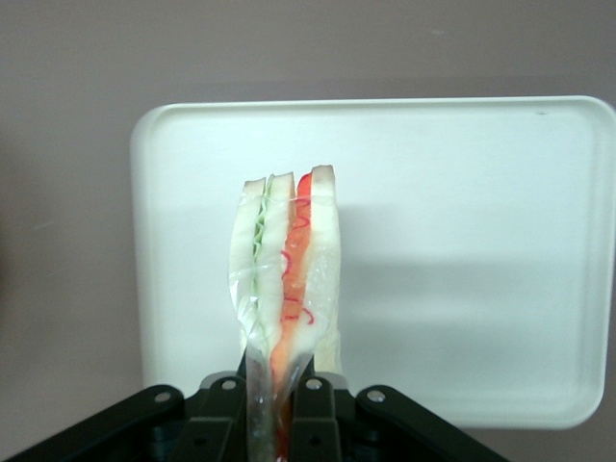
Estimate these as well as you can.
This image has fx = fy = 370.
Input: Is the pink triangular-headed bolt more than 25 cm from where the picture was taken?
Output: No pink triangular-headed bolt visible.
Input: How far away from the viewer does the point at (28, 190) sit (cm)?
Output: 32.7
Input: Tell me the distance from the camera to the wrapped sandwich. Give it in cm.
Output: 14.0
